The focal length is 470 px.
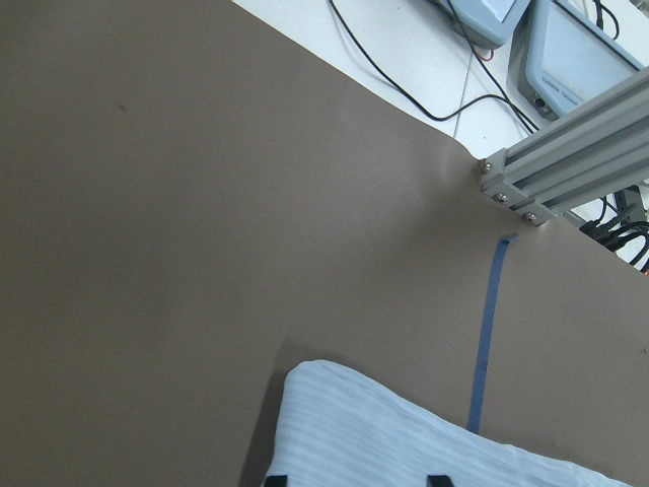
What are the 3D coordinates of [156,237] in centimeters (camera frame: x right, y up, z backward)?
(-9.0, 0.4, -25.2)

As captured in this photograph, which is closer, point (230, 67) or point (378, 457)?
point (378, 457)

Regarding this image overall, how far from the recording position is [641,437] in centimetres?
38.8

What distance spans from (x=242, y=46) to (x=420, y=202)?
164 mm

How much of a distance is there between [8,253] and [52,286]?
0.96 inches

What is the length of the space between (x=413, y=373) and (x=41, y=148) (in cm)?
24.8

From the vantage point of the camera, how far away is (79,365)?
8.61 inches

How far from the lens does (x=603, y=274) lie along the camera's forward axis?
42.7cm

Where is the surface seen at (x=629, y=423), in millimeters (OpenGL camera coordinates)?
(250, -146, -386)

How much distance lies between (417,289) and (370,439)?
104 millimetres

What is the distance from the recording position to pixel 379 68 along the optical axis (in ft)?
1.720

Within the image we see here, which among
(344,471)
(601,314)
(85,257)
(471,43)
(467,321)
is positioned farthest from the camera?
(471,43)

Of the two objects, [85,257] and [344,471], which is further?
[344,471]

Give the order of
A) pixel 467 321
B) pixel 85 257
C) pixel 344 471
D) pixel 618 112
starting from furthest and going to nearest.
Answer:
pixel 467 321, pixel 618 112, pixel 344 471, pixel 85 257

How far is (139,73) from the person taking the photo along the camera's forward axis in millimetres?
275

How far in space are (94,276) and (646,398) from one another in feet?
1.452

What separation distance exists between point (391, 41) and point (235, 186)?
0.357 m

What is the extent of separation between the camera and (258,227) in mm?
281

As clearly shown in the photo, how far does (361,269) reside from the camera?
30.7 cm

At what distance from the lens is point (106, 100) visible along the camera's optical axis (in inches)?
10.28

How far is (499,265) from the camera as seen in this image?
365 millimetres

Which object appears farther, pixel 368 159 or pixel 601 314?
pixel 601 314

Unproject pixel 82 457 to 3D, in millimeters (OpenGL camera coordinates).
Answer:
(-108, -94, -209)
